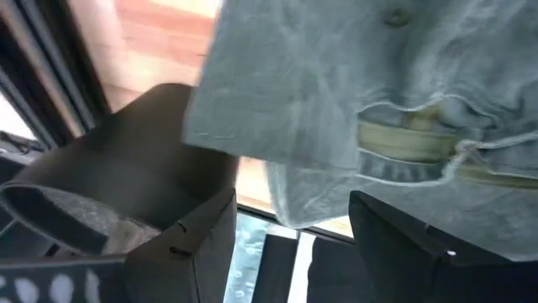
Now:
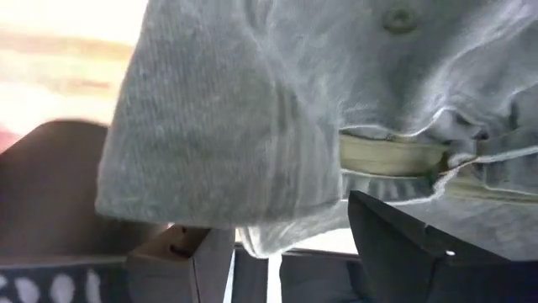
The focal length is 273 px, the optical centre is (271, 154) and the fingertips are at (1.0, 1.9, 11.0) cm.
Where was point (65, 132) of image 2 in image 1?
[169, 91]
